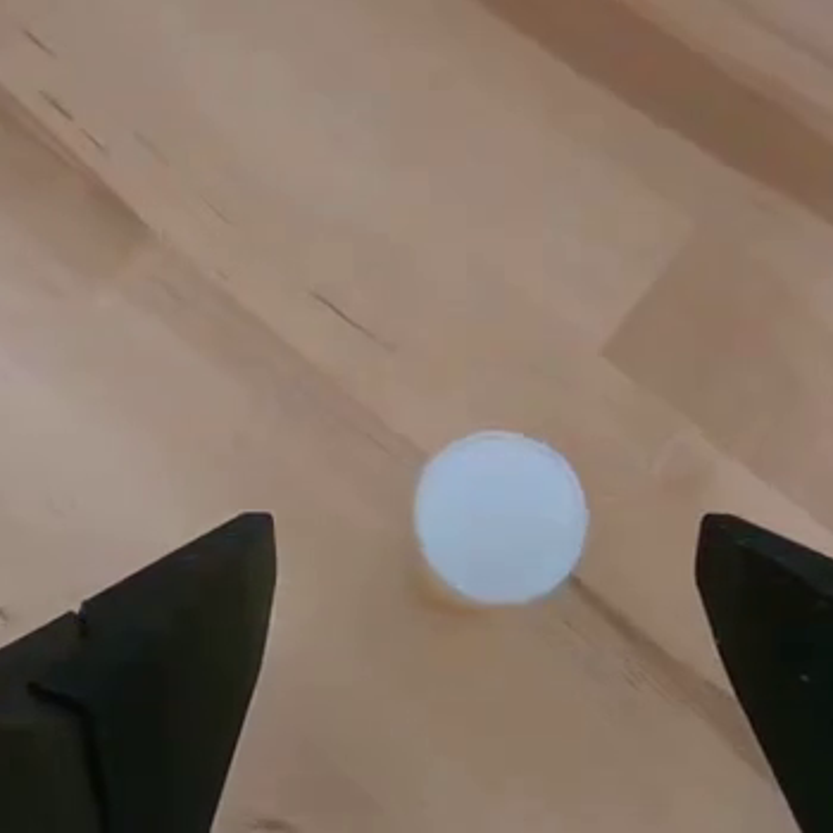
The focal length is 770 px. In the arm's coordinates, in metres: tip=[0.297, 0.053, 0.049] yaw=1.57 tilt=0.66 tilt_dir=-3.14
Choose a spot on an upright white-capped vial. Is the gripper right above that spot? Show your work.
Upright white-capped vial: pixel (500, 517)
Going straight down, the gripper lands at: (497, 540)
Gap right in the picture ≈ 0.000 m
Gap up in the picture ≈ 0.003 m
Picture right, in the arm's axes = (cos(yaw), sin(yaw)) = (cos(1.57), sin(1.57)) = (0.001, 1.000)
Picture up, in the arm's axes = (-sin(yaw), cos(yaw)) = (-1.000, 0.001)
Move = gap right × picture right + gap up × picture up = 0.000 × (0.001, 1.000) + 0.003 × (-1.000, 0.001) = (-0.003, 0.000) m
Target = tip + move = (0.297, 0.053) + (-0.003, 0.000) = (0.294, 0.053) m
Distance to move = √((-0.003)² + 0.000²) = 0.003 m
Lined up (within 0.02 m)? 0.003 < 0.02, so yes
